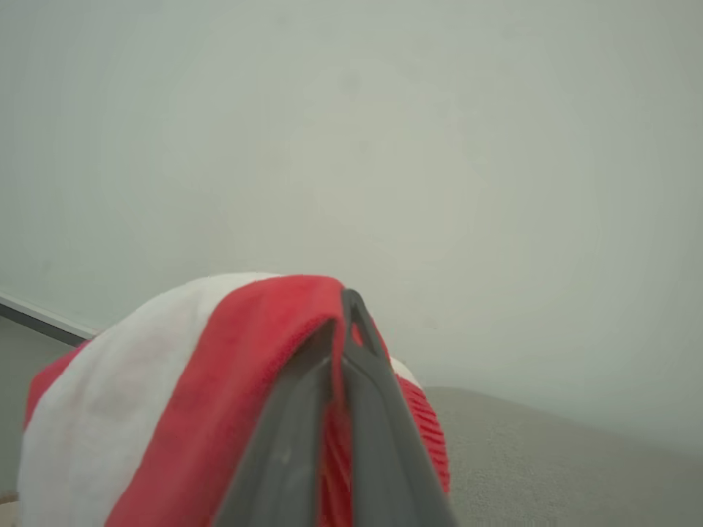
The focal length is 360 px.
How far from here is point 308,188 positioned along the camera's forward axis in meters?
0.568

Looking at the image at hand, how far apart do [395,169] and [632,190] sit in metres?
0.313

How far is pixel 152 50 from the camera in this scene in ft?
1.846

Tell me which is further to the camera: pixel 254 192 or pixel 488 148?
pixel 254 192

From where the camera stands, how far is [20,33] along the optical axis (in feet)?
1.986

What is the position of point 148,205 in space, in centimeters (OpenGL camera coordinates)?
(-36.7, 10.5, -64.4)

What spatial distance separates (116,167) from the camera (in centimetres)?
63.9

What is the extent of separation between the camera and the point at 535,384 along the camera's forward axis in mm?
570

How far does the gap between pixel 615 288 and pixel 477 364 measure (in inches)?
9.05

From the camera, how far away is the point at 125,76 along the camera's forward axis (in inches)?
23.08

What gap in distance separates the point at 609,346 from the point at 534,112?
36.3 centimetres

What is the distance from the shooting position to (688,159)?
1.434 ft

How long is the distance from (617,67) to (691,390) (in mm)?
485

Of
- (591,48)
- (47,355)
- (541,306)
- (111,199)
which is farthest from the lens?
(47,355)

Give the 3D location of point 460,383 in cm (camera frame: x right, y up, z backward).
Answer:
(18.9, -20.8, -60.0)

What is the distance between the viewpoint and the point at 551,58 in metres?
0.445

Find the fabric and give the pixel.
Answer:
[174, 395]

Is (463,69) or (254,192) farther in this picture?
(254,192)
